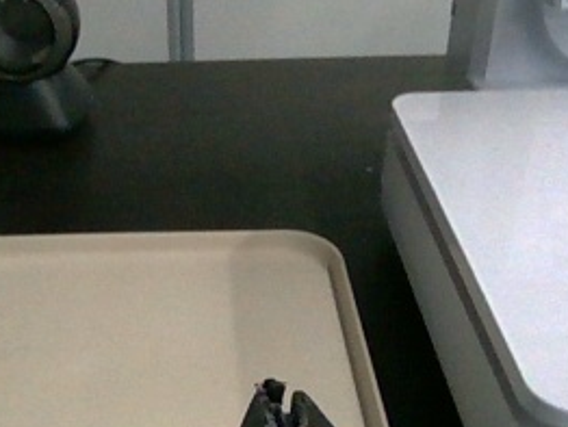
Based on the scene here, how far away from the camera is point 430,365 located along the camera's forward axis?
0.468 metres

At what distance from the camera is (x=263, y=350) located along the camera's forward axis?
0.475 meters

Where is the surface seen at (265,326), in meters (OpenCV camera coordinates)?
(-0.011, 0.063, 0.491)

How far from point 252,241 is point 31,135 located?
9.28 inches

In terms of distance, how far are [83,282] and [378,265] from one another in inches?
7.17

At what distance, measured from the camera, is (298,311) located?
50.4 centimetres

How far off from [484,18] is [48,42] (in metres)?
0.325

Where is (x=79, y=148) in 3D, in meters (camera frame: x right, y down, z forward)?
(-0.162, -0.052, 0.678)

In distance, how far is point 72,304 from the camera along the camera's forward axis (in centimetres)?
50.6

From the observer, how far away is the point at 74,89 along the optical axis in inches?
27.78

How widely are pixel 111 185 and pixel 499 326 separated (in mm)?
351

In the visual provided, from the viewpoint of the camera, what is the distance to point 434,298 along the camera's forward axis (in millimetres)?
450

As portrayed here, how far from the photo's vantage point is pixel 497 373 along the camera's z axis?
1.178 ft

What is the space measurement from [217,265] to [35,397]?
147mm

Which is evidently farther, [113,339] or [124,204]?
[124,204]

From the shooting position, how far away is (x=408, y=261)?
0.504 meters

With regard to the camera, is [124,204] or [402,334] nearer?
[402,334]

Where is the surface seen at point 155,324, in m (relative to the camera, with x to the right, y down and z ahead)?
(-0.074, 0.063, 0.491)

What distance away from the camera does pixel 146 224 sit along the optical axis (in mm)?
583

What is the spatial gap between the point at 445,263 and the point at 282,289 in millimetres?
124
